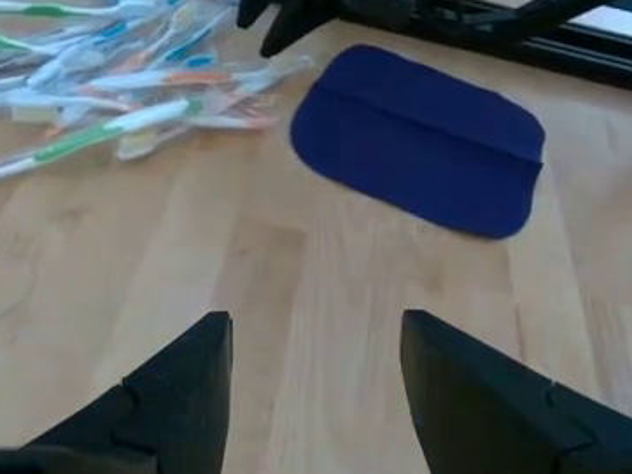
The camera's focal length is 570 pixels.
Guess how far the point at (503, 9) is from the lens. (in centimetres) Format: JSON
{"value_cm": 57.5}
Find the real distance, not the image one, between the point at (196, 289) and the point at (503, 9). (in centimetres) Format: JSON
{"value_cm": 43.7}
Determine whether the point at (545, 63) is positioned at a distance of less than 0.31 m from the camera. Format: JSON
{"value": false}
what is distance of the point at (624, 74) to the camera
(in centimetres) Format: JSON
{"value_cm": 57.7}
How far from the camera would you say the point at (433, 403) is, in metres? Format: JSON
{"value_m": 0.092}
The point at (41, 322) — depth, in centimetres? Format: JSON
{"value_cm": 29.3}
